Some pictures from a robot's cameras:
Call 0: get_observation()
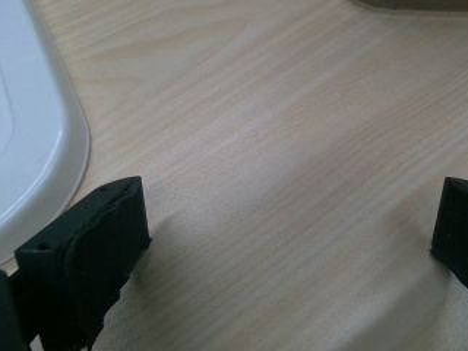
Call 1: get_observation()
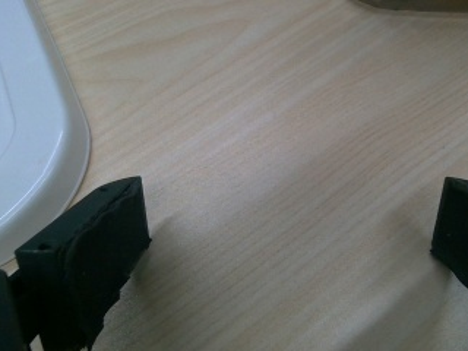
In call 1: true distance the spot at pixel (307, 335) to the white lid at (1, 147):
5 inches
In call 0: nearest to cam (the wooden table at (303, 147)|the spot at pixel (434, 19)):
The wooden table at (303, 147)
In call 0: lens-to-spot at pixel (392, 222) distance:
4 inches
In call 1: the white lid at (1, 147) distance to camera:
5 inches
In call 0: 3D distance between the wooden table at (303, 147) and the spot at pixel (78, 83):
4 inches
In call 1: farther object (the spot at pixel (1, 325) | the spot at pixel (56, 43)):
The spot at pixel (56, 43)
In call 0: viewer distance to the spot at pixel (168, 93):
5 inches
